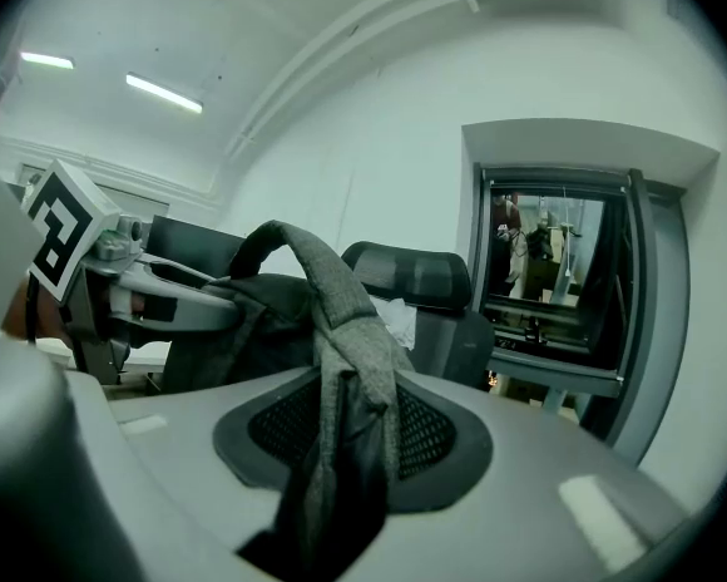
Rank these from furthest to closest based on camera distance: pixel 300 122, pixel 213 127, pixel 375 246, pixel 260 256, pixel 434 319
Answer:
pixel 213 127 → pixel 300 122 → pixel 375 246 → pixel 434 319 → pixel 260 256

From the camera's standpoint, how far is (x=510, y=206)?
897 mm

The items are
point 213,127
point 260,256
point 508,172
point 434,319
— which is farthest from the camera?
point 213,127

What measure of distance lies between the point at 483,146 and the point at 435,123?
0.800 feet

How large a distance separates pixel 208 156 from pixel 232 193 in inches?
34.21

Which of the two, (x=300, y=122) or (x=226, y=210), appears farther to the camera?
(x=226, y=210)

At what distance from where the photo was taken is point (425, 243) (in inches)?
25.88

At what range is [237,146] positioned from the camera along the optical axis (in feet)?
7.707

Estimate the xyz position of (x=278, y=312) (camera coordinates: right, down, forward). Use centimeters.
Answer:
(-6.1, 1.6, 12.9)

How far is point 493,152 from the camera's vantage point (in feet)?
2.173

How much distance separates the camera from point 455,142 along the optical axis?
1.967ft

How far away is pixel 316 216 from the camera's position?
1.135 m

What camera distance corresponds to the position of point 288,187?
1482 millimetres

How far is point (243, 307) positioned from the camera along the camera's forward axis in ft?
0.436

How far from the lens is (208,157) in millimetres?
2291

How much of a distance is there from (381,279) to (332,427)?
46.5 centimetres

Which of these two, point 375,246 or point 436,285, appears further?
point 375,246

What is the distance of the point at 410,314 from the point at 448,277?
0.137 meters

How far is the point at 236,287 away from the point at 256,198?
2.518 m

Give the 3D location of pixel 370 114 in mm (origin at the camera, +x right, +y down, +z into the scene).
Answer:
(54, -1137, 940)

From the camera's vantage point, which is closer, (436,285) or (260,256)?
(260,256)

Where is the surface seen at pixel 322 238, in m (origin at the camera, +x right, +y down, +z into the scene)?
(-0.237, -0.302, 1.059)

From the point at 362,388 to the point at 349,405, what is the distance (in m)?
0.015
